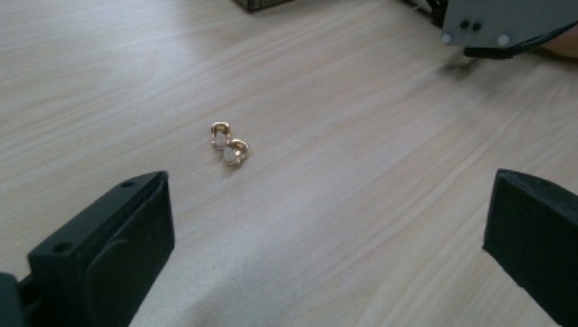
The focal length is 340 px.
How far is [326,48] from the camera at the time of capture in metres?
0.239

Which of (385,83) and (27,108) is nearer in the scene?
(27,108)

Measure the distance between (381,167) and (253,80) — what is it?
9.3 cm

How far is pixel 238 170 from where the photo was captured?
17.1cm

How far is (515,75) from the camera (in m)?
0.250

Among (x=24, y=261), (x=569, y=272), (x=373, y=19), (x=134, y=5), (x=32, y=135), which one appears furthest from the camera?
(x=373, y=19)

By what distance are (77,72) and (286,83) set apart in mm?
121

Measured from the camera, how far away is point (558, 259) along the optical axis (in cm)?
7.2

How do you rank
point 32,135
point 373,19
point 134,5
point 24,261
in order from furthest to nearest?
point 373,19, point 134,5, point 32,135, point 24,261

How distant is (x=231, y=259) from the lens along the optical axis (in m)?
0.145

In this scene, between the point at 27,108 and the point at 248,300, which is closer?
the point at 248,300

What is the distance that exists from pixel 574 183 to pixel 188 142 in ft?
0.713

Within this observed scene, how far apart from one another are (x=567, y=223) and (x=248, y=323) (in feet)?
0.353

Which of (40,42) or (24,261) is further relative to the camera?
(40,42)

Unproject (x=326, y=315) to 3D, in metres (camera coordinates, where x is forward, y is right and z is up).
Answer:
(0.136, 0.015, -0.060)

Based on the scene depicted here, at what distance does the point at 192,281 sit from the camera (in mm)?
138

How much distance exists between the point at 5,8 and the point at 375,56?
0.244m

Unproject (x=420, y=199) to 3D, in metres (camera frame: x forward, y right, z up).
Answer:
(0.174, 0.067, -0.018)

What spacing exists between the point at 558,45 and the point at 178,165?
28.8 centimetres

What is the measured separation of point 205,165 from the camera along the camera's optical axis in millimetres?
171

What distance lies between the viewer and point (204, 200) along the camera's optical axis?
0.159 meters

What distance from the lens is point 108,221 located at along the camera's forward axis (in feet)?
0.216

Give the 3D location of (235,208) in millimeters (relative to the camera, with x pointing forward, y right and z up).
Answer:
(159, -24, -21)
